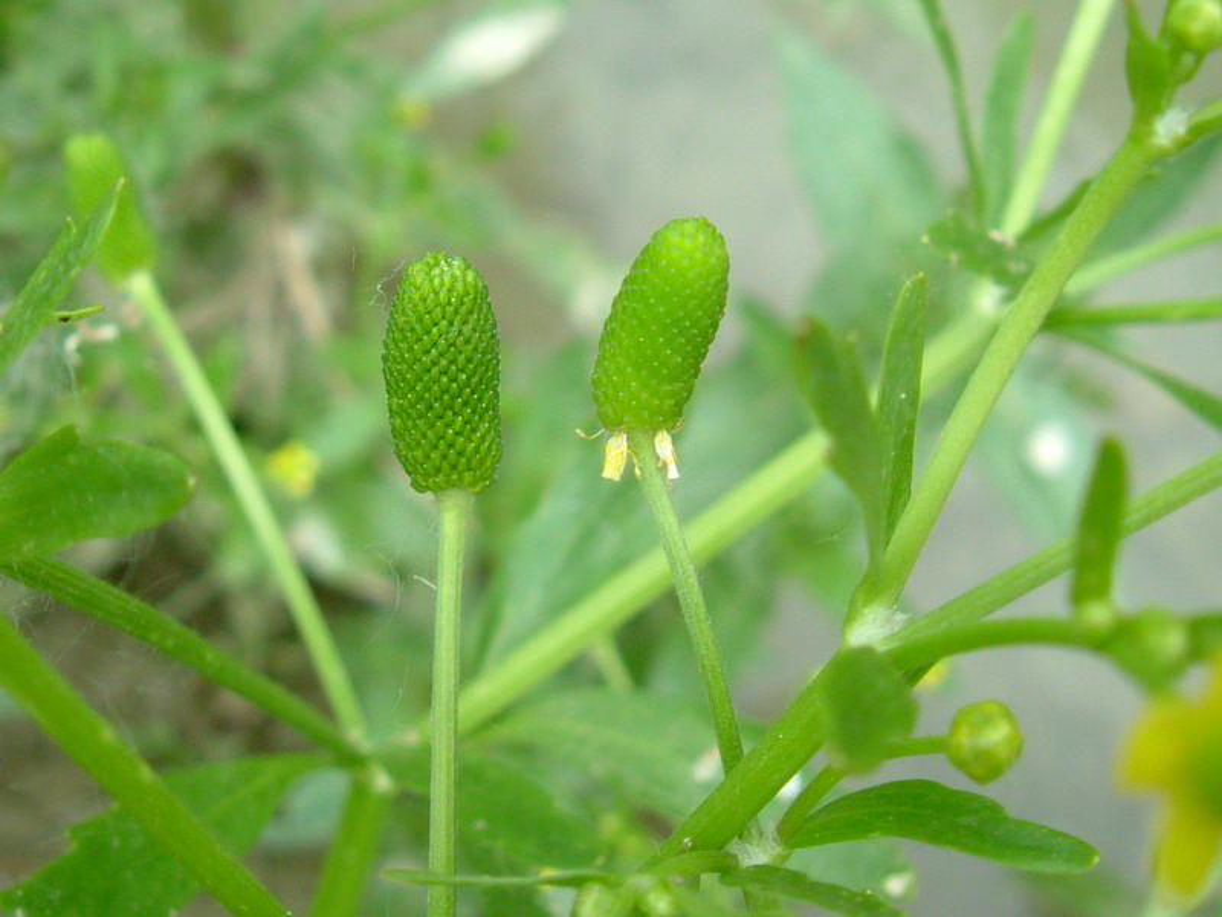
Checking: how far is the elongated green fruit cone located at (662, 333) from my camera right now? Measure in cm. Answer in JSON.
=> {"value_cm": 7.4}
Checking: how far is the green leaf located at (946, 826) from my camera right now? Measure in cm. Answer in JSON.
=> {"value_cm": 7.1}
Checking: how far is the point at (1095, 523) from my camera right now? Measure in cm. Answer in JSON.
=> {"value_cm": 5.9}
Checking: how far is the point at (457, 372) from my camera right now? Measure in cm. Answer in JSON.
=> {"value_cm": 7.6}
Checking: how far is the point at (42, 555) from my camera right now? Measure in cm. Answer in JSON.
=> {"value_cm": 7.3}
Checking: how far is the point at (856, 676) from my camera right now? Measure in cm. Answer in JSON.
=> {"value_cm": 6.3}
